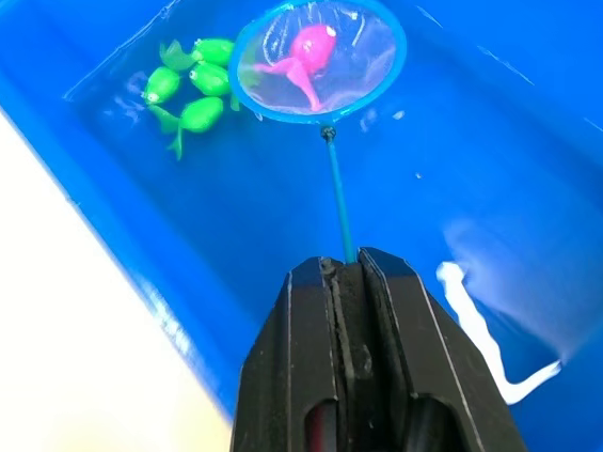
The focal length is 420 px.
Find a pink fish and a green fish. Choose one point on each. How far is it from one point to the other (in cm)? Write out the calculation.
Pink fish: pixel (313, 45), depth ≈ 17.2 cm
Green fish: pixel (209, 77), depth ≈ 22.1 cm
Offset across the image ≈ 5.6 cm
Depth offset = 22.1 - 17.2 = 4.9 cm
Distance = sqrt(offset across the image^2 + depth offset^2) = sqrt(5.6^2 + 4.9^2) = 7.4 cm
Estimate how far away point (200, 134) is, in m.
0.23
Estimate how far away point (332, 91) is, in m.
0.17
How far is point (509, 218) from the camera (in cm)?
19.1
